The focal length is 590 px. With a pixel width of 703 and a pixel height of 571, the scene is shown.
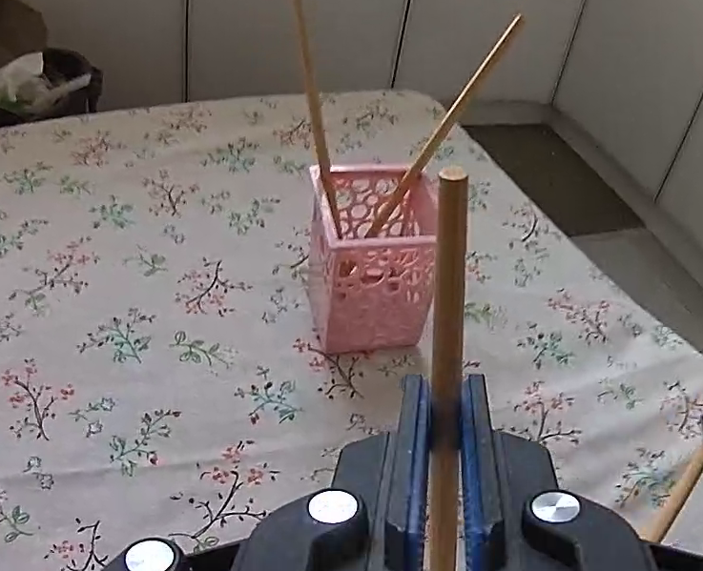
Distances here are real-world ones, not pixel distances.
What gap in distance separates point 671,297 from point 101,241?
3.002ft

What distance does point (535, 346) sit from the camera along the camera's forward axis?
1.356 ft

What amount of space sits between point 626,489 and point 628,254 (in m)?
0.79

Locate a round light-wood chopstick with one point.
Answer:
(449, 349)

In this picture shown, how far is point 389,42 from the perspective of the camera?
40.94 inches

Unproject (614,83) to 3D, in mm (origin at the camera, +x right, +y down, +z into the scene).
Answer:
(521, -408, 1048)

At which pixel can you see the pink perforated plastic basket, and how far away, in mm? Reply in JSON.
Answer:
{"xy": [369, 275], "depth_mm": 341}

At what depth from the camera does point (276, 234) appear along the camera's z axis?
0.47m

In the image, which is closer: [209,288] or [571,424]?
[571,424]

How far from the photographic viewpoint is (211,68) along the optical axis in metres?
0.97

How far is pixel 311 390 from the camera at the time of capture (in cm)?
36.8

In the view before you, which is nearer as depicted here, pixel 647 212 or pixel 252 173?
pixel 252 173

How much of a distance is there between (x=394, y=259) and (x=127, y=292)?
20.1cm

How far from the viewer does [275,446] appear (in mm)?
336

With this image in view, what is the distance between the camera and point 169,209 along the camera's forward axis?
1.545ft

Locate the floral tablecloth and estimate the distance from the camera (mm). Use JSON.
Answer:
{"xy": [67, 293], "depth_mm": 393}

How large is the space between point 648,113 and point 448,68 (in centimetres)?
40.9

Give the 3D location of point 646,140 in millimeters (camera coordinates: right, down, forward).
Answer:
(557, -276, 998)

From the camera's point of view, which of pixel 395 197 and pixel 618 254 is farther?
pixel 618 254

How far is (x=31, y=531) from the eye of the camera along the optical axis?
0.27 meters
